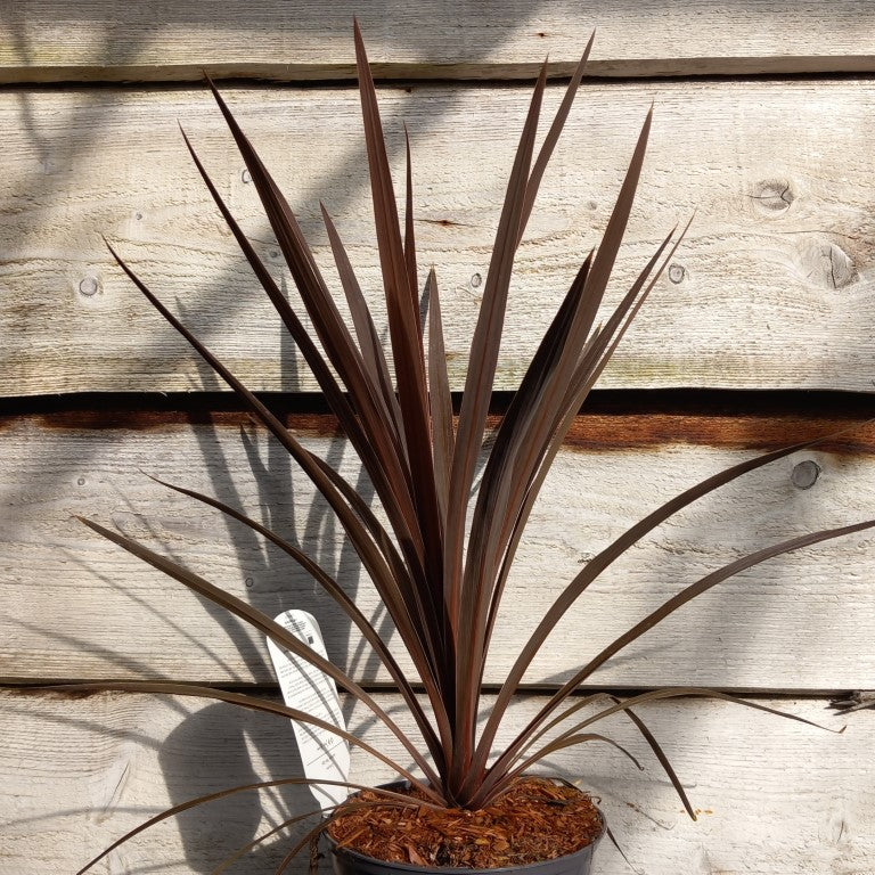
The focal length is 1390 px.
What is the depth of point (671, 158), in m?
1.029
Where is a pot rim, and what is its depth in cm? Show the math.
Location: (464, 869)
Edge pixels: (329, 849), (594, 849)
Size in pixels = 594 - 329 = 265 px
True size ≈ 15.7 cm
Depth = focal length × true size / size in pixels = 1390 × 15.7 / 265 = 82.4 cm
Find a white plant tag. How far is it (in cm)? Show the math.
Location: (316, 704)
Edge pixels: (291, 611), (334, 804)
Size in pixels = √((334 - 291)² + (804 - 611)²) = 198 px
True size ≈ 13.5 cm
Depth = focal length × true size / size in pixels = 1390 × 13.5 / 198 = 94.8 cm
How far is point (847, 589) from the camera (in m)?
1.022
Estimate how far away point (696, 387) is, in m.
1.021
